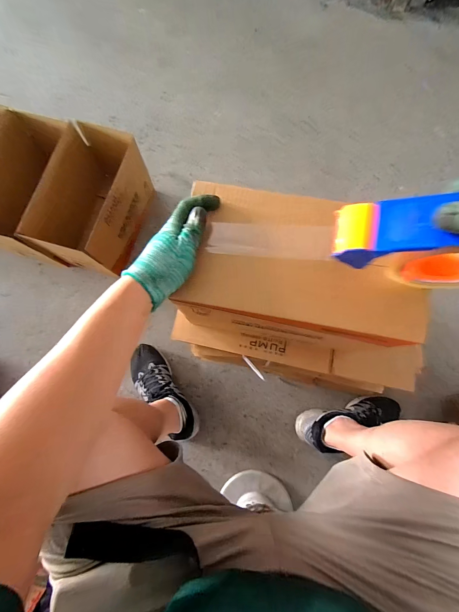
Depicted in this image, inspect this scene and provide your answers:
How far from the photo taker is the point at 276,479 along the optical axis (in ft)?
2.39

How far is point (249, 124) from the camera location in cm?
96.9

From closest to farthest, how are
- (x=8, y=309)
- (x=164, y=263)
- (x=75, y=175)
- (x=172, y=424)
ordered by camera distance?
(x=164, y=263) < (x=172, y=424) < (x=75, y=175) < (x=8, y=309)

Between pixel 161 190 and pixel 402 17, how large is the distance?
3.874 feet

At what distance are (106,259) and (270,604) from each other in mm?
714

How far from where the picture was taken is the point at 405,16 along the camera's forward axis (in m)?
1.04

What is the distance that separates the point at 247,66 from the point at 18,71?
865 mm

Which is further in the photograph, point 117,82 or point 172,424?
point 117,82

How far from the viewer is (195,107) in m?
0.99

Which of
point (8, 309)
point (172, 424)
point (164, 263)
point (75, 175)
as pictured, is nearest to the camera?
point (164, 263)

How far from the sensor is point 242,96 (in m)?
1.00

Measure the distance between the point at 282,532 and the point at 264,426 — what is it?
1.327 feet

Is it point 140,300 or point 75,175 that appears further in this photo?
point 75,175

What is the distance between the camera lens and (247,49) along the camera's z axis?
104.3 cm

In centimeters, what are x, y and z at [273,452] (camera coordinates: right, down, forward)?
(12.7, 41.8, 76.6)

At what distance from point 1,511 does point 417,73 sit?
1591 mm

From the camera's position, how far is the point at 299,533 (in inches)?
14.59

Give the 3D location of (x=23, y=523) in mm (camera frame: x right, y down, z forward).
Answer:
(-162, 171, 211)

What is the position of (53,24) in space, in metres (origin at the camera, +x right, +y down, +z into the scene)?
(-0.685, -1.096, 1.044)

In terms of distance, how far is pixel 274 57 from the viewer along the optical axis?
1.04m

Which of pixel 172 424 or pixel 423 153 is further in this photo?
pixel 423 153

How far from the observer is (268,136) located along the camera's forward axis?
3.131 ft

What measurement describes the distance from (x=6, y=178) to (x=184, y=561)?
1.00 meters
